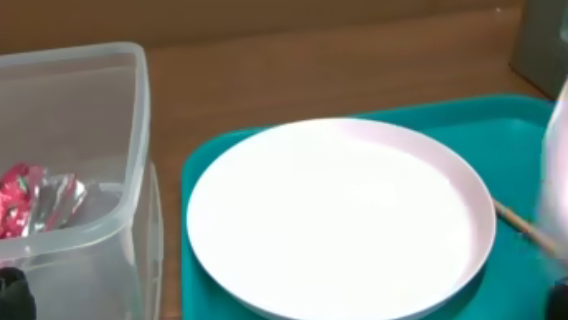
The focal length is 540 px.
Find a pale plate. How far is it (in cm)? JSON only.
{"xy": [339, 221], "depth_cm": 33.9}
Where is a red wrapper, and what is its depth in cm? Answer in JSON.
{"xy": [12, 203], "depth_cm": 33.0}
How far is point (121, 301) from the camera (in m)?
0.227
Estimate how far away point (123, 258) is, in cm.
21.4
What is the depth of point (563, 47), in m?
0.450
